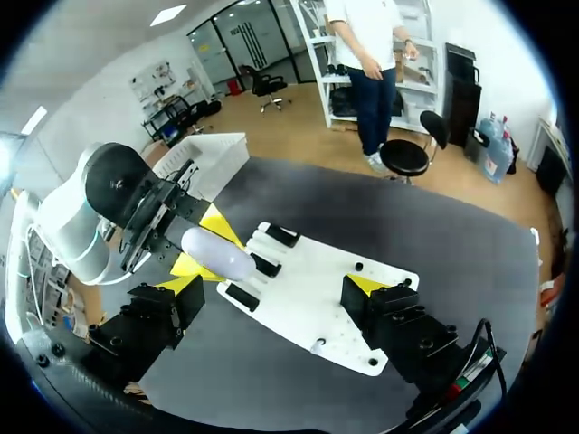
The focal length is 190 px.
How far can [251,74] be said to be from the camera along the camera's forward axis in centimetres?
215.3

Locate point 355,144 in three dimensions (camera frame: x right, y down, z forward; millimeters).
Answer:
(725, -627, 1626)

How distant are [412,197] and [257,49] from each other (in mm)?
4231

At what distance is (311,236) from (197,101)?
479.9 centimetres

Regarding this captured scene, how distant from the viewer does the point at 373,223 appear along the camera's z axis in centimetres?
30.3

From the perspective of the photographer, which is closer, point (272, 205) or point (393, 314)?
point (393, 314)

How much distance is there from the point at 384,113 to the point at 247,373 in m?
1.511

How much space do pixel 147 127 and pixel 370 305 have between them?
161.36 inches

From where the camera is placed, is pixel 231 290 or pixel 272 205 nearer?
pixel 231 290

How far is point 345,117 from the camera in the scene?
169.8 centimetres

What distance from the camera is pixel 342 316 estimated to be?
0.224 metres

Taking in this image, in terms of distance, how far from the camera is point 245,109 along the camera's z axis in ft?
10.008

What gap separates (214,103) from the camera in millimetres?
3398

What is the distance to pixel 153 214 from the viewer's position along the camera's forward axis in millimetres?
161

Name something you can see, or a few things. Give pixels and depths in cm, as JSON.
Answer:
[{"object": "box", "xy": [215, 162], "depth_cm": 44.1}, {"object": "case", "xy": [219, 254], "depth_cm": 11.5}]

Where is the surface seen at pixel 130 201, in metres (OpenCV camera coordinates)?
(-0.146, -0.009, 0.148)

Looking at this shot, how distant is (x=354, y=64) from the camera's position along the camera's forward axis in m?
0.785

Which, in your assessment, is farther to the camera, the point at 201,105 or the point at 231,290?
the point at 201,105
